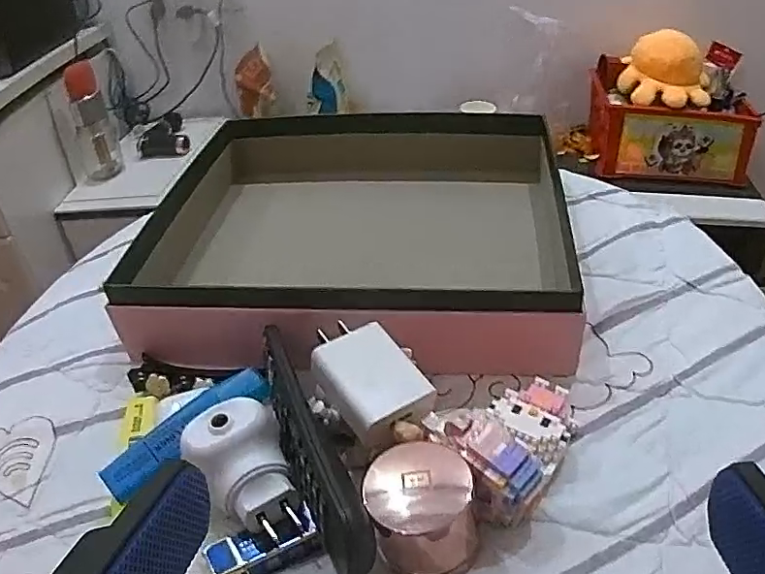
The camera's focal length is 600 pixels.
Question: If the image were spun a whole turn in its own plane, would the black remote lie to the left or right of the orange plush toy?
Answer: Left

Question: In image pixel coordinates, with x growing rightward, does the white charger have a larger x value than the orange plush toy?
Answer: No

